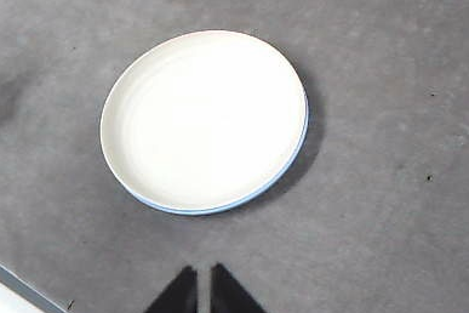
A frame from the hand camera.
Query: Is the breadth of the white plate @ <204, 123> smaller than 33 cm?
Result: Yep
